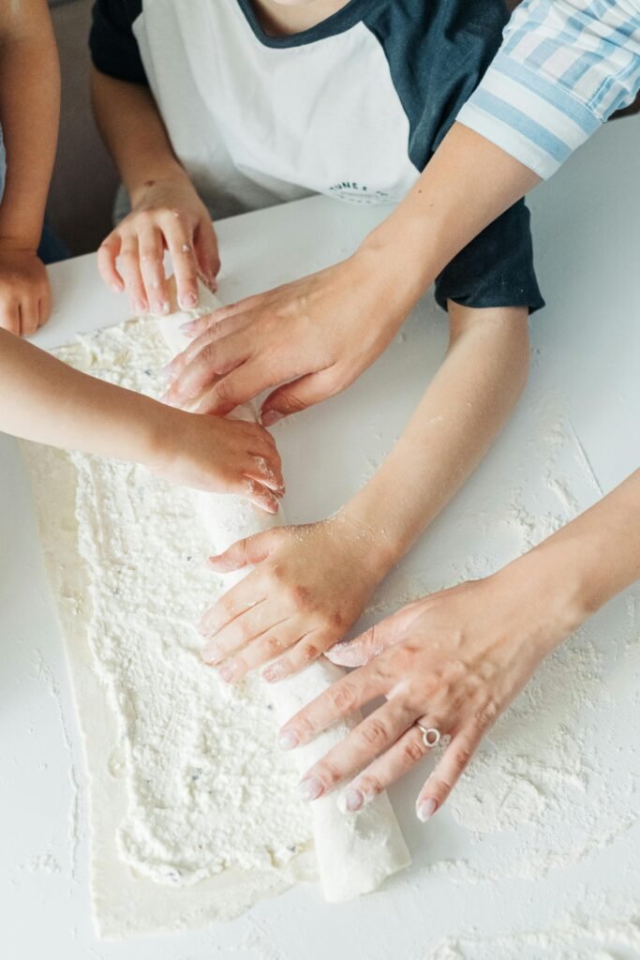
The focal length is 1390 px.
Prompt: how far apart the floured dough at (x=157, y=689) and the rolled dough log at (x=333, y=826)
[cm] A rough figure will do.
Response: Roughly 15 centimeters

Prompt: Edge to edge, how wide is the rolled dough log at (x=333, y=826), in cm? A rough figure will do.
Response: Roughly 5 centimeters

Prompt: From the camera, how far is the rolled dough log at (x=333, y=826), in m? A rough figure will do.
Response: Roughly 0.85 meters

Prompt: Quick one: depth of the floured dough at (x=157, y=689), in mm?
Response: Roughly 919 millimeters

